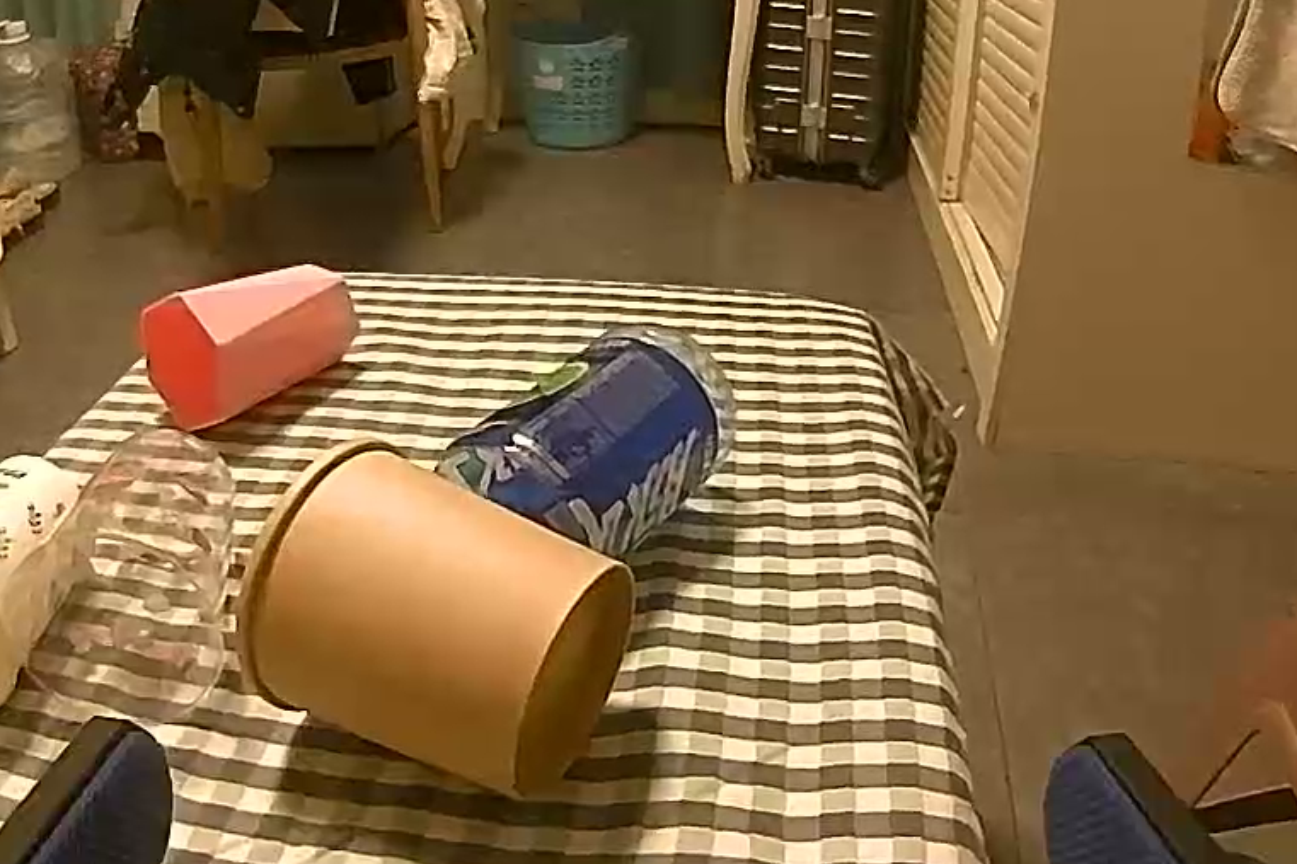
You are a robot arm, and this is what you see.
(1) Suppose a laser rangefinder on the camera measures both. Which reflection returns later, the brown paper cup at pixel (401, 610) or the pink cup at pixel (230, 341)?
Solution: The pink cup.
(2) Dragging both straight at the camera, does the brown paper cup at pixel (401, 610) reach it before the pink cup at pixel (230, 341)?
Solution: Yes.
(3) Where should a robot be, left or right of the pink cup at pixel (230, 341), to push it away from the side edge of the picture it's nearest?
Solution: Left.
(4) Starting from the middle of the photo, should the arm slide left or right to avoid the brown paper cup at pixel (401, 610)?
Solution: Right.
